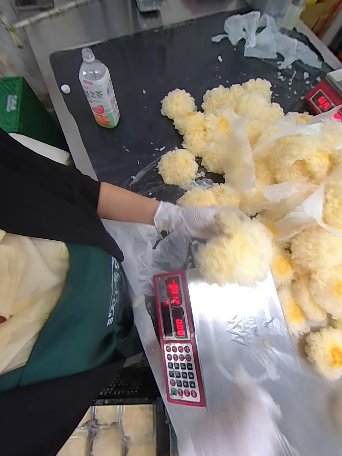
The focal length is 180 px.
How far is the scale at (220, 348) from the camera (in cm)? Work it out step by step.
Opposite edges: (155, 275), (286, 434)
Physical size ≈ 50.5 cm
Size in the image = √((286 − 155)² + (434 − 275)²) = 206 px
Depth = focal length × physical size / size in the image = 180 × 50.5 / 206 = 44.1 cm
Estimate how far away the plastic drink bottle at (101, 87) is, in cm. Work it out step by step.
Opposite edges: (85, 47), (112, 128)
Physical size ≈ 28.4 cm
Size in the image = √((112 − 85)² + (128 − 47)²) = 85 px
Depth = focal length × physical size / size in the image = 180 × 28.4 / 85 = 60.1 cm
